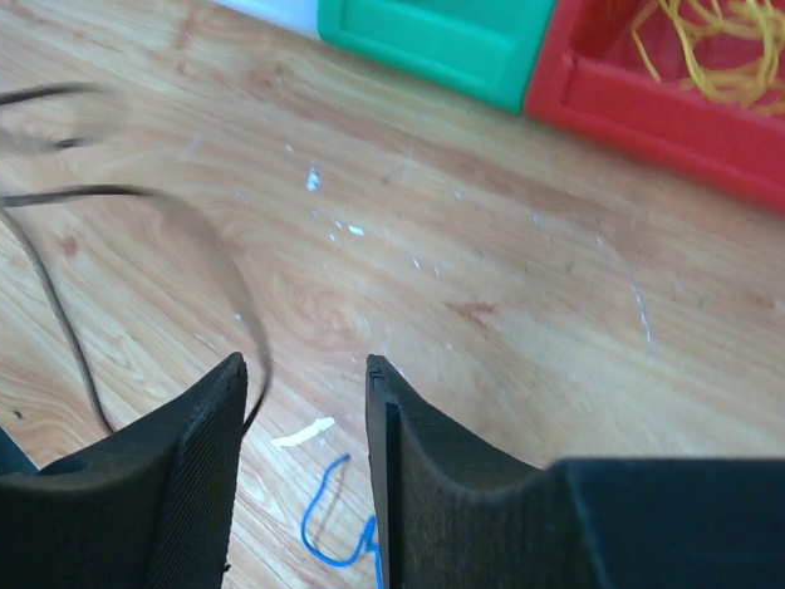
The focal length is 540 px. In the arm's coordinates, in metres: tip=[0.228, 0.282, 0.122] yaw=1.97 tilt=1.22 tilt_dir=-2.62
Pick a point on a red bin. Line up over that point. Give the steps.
Red bin: pixel (779, 162)
Where the gripper would land: (399, 416)
Gap right in the picture ≈ 0.150 m
Gap up in the picture ≈ 0.077 m
Picture right, in the arm's axes = (cos(yaw), sin(yaw)) = (cos(1.97), sin(1.97)) = (-0.389, 0.921)
Picture up, in the arm's axes = (-sin(yaw), cos(yaw)) = (-0.921, -0.389)
Move = gap right × picture right + gap up × picture up = 0.150 × (-0.389, 0.921) + 0.077 × (-0.921, -0.389) = (-0.129, 0.108) m
New position = tip + move = (0.228, 0.282) + (-0.129, 0.108) = (0.099, 0.390) m
Length of the move = √((-0.129)² + 0.108²) = 0.168 m
Already lined up (within 0.02 m)? 0.168 ≥ 0.02, so no
